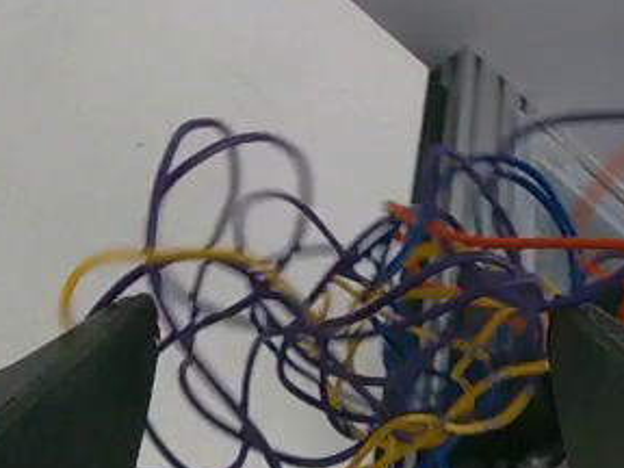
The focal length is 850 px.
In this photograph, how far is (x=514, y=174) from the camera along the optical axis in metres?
0.649

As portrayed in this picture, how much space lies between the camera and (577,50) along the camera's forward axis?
0.677 m

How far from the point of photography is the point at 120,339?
13.0cm

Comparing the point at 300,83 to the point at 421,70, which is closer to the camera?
the point at 300,83

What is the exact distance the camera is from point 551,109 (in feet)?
2.405

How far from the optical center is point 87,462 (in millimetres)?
116

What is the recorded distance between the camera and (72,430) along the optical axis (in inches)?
4.33

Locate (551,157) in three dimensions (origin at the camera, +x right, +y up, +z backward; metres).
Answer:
(0.205, 0.066, -0.714)

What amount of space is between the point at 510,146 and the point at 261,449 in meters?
0.365

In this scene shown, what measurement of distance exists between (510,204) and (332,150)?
178mm

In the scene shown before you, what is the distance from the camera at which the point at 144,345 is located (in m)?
0.143

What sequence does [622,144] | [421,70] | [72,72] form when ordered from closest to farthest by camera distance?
[72,72] < [421,70] < [622,144]

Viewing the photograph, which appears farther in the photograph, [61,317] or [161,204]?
[161,204]

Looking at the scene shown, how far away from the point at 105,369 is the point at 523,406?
385mm

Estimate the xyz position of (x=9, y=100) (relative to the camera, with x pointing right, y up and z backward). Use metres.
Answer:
(-0.136, 0.060, -0.389)

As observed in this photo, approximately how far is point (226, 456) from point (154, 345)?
25.1 cm

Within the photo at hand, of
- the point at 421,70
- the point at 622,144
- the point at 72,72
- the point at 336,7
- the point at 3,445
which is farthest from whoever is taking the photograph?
the point at 622,144

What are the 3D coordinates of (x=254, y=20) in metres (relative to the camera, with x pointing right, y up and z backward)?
(-0.035, 0.132, -0.525)

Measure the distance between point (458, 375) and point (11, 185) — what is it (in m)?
0.268

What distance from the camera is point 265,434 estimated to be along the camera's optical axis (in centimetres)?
41.3

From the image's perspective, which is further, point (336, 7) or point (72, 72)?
point (336, 7)

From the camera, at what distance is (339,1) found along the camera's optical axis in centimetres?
59.7

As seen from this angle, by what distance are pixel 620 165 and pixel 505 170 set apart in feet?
0.585
